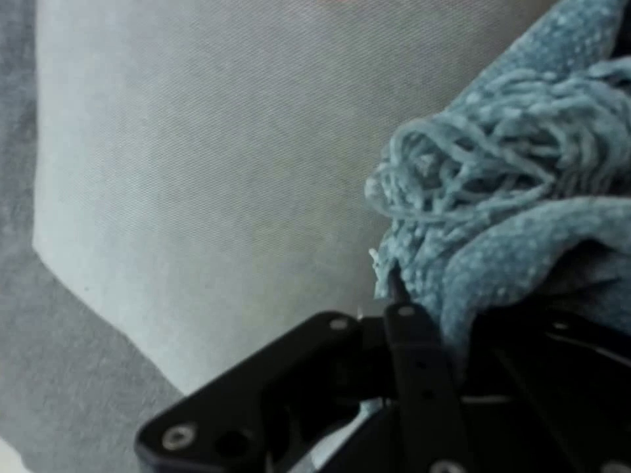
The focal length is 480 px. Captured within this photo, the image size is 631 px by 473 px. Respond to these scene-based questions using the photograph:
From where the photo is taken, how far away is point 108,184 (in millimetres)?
350

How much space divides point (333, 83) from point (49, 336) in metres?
0.75

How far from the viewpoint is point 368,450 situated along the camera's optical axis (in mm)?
83

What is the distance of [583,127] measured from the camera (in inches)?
4.97

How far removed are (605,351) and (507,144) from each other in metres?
0.06

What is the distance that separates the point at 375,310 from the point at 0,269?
690 mm

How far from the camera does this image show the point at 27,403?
939 millimetres

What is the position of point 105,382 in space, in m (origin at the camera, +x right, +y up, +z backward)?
(-0.344, -0.239, -0.799)

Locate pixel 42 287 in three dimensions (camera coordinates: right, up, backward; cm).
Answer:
(-41.4, -7.7, -74.3)

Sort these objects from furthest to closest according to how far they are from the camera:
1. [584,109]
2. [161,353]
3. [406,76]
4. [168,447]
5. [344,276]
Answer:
[161,353] → [344,276] → [406,76] → [584,109] → [168,447]

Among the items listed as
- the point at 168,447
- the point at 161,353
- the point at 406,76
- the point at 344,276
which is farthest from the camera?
the point at 161,353

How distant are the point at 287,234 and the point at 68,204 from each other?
0.20m

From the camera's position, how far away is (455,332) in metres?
0.12

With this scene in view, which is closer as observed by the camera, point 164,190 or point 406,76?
point 406,76

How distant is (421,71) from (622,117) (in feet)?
0.38

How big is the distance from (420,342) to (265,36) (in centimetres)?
19.7

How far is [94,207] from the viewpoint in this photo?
14.56 inches

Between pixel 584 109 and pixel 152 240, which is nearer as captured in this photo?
pixel 584 109

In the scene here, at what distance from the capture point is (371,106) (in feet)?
0.80

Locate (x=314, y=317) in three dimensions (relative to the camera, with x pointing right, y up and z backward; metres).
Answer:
(0.000, -0.021, -0.123)

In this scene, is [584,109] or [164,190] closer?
[584,109]

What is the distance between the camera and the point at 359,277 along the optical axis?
0.980 ft

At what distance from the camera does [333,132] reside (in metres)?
0.26
